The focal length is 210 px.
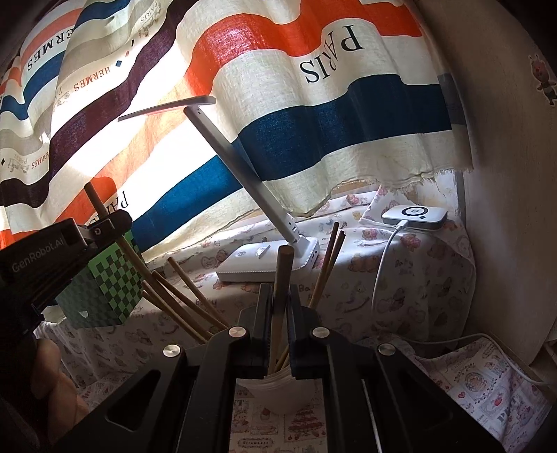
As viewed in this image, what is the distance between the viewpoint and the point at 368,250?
0.819 feet

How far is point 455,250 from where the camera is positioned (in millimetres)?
217

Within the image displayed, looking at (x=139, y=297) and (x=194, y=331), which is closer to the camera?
(x=194, y=331)

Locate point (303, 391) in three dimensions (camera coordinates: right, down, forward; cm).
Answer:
(2.9, 18.1, 19.7)

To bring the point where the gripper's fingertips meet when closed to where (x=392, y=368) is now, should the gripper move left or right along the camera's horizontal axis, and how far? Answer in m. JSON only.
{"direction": "right", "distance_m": 0.037}

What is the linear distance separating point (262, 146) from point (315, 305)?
163 mm

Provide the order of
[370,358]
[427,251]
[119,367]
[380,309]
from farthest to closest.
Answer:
[119,367] > [380,309] > [427,251] > [370,358]

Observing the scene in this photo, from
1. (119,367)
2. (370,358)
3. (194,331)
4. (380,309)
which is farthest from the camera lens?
(119,367)

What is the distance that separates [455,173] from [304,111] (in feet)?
0.769

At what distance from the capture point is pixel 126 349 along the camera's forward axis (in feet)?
0.882

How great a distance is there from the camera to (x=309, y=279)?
0.241 metres

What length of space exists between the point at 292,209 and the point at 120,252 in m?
0.281

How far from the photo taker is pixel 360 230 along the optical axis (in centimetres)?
29.0

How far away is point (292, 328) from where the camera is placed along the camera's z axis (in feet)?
0.267

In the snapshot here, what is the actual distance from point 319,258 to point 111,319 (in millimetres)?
315

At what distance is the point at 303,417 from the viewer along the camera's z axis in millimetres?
187

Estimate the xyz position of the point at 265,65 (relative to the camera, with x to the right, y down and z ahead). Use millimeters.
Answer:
(-14, -170, 165)

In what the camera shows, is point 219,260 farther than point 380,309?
Yes

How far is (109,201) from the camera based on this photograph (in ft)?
1.087

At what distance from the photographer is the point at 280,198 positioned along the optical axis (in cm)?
23.6

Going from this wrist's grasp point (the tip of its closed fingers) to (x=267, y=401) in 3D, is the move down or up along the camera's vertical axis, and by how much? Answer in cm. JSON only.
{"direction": "down", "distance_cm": 15.7}

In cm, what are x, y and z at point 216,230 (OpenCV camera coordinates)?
(-10.1, -0.7, 33.9)

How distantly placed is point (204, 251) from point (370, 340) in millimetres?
301

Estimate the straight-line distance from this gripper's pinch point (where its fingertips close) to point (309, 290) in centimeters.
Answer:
12.4

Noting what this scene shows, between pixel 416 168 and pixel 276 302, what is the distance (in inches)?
7.08

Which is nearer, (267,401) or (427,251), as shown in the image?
(267,401)

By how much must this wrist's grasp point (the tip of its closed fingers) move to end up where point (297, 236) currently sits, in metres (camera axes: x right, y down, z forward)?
(0.022, -0.035, 0.123)
